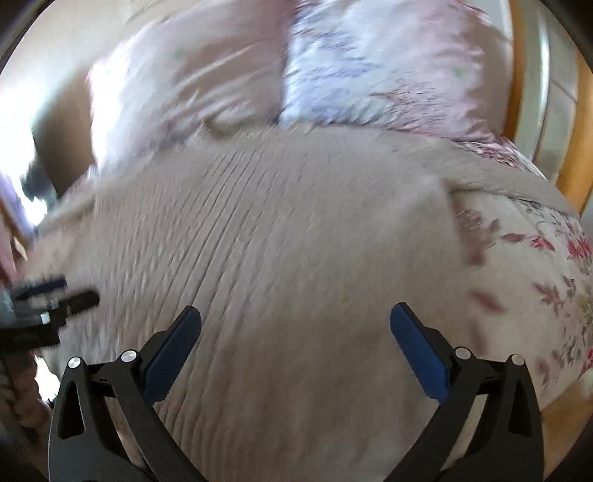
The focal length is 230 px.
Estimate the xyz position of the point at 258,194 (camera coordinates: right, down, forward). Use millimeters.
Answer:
(-36, -44, 216)

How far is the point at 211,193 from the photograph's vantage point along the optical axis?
230 mm

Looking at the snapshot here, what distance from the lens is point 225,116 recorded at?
370 millimetres

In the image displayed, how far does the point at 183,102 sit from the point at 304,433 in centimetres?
48.8

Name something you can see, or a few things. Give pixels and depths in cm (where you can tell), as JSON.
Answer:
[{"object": "wooden floor", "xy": [560, 415]}, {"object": "sweater", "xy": [395, 247], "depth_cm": 14.6}]

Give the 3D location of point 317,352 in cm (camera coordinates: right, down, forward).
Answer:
(1.1, 5.7, 10.6)

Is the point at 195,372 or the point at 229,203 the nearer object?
the point at 195,372

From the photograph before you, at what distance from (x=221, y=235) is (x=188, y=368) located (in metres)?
0.107

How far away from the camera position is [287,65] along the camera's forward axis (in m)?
0.329

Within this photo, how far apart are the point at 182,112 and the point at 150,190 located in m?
0.198

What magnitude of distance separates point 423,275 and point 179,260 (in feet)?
0.578

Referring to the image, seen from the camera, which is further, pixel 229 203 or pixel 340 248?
pixel 229 203

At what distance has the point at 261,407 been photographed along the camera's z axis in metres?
0.089

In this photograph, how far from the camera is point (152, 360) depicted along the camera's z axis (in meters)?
0.062

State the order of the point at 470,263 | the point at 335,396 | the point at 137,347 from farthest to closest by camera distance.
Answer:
the point at 470,263
the point at 137,347
the point at 335,396

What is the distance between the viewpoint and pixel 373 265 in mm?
139

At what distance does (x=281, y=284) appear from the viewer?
0.142 meters

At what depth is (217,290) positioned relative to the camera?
14.1cm
